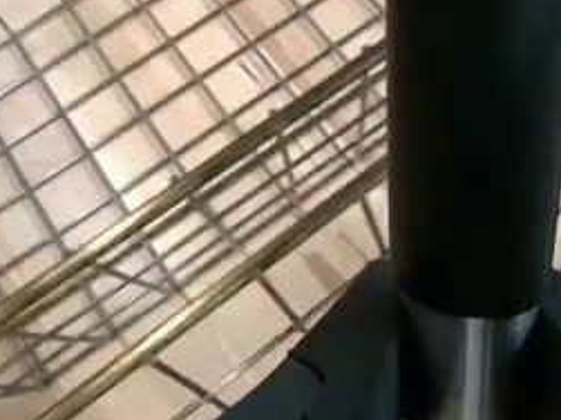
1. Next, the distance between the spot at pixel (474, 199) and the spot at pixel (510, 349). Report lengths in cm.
approximately 2.0cm
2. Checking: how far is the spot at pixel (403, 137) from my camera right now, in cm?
approximately 7.5cm
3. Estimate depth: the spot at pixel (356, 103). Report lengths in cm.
approximately 30.7cm
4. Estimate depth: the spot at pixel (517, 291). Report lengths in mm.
approximately 79mm
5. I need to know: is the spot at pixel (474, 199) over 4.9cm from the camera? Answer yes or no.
yes
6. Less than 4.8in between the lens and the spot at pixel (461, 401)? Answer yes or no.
yes
